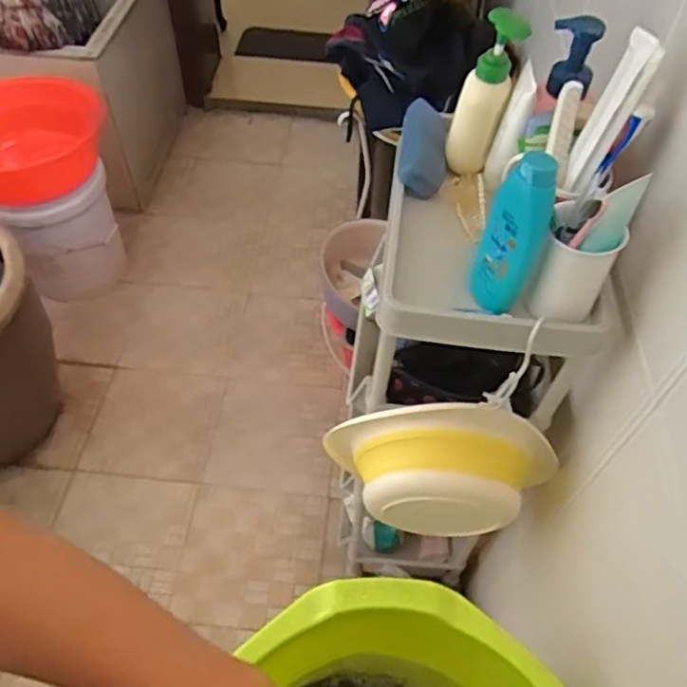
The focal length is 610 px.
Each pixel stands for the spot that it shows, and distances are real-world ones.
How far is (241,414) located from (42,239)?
792mm

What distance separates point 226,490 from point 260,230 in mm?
968

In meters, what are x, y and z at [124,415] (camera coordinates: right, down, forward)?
(-0.636, 0.208, 1.775)

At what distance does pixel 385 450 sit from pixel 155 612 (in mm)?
407

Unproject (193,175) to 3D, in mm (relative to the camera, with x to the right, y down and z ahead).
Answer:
(-554, -621, 2250)

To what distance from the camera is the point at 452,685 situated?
699mm

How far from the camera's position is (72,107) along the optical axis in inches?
62.06

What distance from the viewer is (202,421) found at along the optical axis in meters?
1.745

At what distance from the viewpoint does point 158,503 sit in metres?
1.594

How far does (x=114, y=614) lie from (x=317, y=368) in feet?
4.794

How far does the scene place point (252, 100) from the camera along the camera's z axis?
2.276 m

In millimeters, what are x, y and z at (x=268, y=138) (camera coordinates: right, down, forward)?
(-282, -767, 2279)

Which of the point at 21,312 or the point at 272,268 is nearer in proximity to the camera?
the point at 21,312

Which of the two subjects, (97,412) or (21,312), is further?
(97,412)

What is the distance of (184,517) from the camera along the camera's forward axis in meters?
1.580

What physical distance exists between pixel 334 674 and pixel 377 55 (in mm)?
991

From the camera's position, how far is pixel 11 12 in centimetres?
150.6

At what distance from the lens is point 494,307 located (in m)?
0.617

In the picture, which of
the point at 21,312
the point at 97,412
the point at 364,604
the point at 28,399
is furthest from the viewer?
the point at 97,412

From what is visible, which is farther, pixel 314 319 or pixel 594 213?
pixel 314 319

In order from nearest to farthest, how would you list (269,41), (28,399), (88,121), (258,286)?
1. (28,399)
2. (88,121)
3. (258,286)
4. (269,41)

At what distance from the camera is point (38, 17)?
5.008 ft

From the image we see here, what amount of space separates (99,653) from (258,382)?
4.803ft
